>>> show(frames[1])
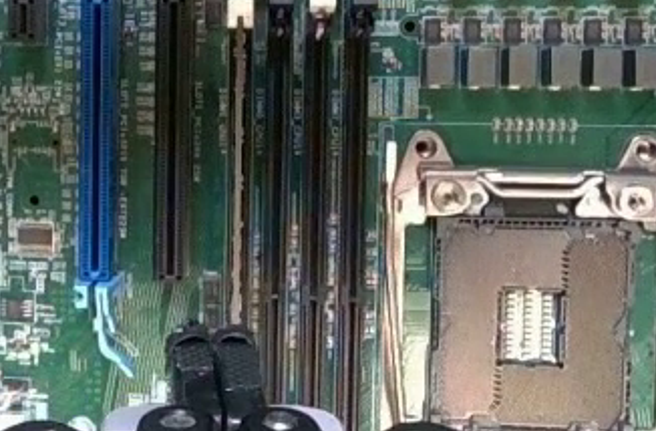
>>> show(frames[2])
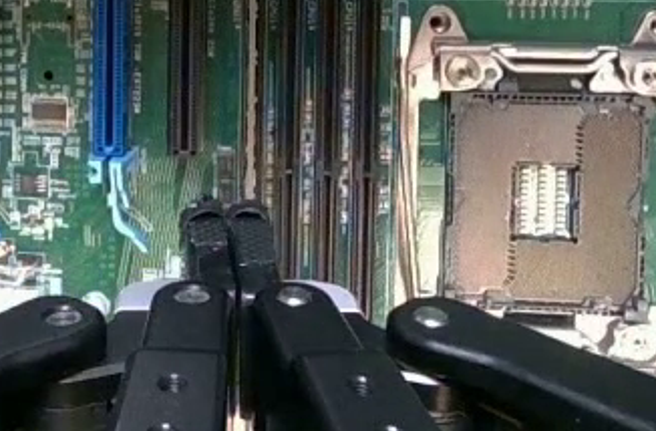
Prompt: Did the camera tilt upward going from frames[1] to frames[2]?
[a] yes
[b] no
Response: [b] no

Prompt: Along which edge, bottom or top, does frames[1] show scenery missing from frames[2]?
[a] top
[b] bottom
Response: [a] top

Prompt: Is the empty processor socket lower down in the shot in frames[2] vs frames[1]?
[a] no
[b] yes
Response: [a] no

